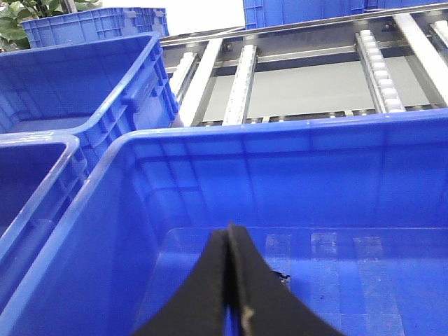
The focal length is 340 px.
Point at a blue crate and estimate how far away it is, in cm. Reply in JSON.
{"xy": [101, 24], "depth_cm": 142.0}
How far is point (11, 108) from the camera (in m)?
0.782
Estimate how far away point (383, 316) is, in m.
0.341
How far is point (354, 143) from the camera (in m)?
0.337
